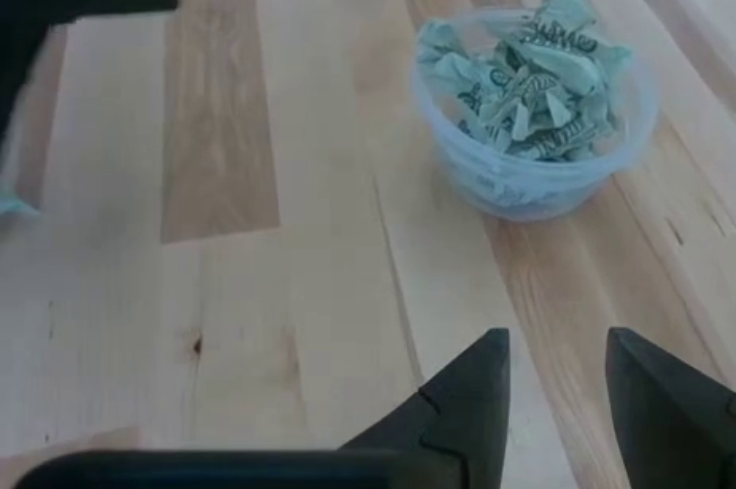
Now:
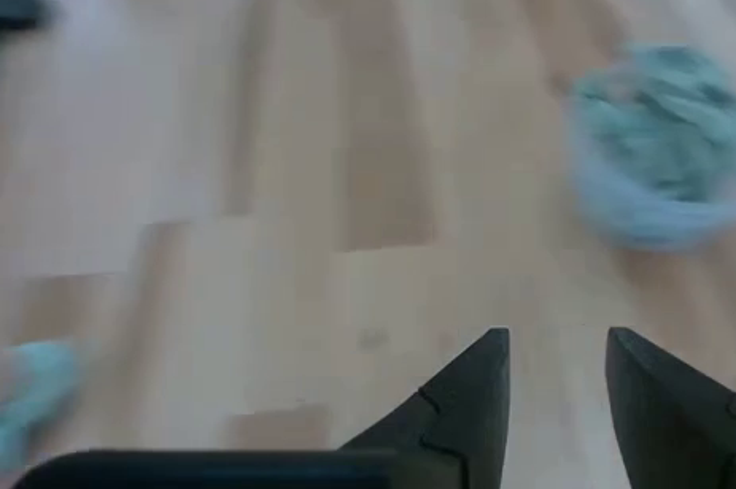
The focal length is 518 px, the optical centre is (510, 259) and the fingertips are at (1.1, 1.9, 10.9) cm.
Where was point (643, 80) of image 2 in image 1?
[506, 27]
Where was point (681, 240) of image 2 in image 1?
[552, 204]
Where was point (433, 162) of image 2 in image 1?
[275, 138]
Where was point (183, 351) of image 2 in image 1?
out of view
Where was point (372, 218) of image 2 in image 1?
[198, 206]
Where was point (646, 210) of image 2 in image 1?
[503, 173]
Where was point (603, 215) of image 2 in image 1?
[463, 185]
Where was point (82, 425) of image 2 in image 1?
out of view
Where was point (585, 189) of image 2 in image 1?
[441, 158]
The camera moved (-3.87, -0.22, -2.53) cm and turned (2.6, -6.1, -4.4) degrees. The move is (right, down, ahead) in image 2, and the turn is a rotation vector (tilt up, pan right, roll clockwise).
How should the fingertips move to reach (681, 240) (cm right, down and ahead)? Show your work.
In image 1: (552, 204)
Lens distortion: small
Corrected for the turn = (552, 204) rotated by (-2.6, 6.1, 4.4) degrees = (611, 233)
Parallax in x = 611 - 681 = -70 px
Pixels from centre = 611 - 510 = 101 px
Depth = (focal length * move right - pixels from centre * move ahead) / parallax = (518 * (-3.87) - 101 * (-2.53)) / (-70) = (-2004.66 - (-255.53)) / (-70) = -1749.13 / (-70) = 25.0 cm
Right of the camera = (x - centre x) * depth / focal length = (681 - 510) * 25.0 / 518 = 8.3 cm
Down from the camera = (y - centre y) * depth / focal length = (240 - 259) * 25.0 / 518 = -0.9 cm
Offset = (right, down, depth) - fingertips = (8.3, -0.9, 25.0) - (1.1, 1.9, 10.9) = (7.2, -2.8, 14.1) cm
Between the fingers? no
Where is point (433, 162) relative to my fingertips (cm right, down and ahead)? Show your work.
In image 1: (275, 138)
Lens distortion: small
Corrected for the turn = (275, 138) rotated by (-2.6, 6.1, 4.4) degrees = (349, 152)
Parallax in x = 349 - 433 = -84 px
Pixels from centre = 349 - 510 = -161 px
Depth = (focal length * move right - pixels from centre * move ahead) / parallax = (518 * (-3.87) - (-161) * (-2.53)) / (-84) = (-2004.66 - 407.33) / (-84) = -2411.99 / (-84) = 28.7 cm
Right of the camera = (x - centre x) * depth / focal length = (433 - 510) * 28.7 / 518 = -4.3 cm
Down from the camera = (y - centre y) * depth / focal length = (162 - 259) * 28.7 / 518 = -5.4 cm
Offset = (right, down, depth) - fingertips = (-4.3, -5.4, 28.7) - (1.1, 1.9, 10.9) = (-5.4, -7.3, 17.8) cm
Between the fingers? no
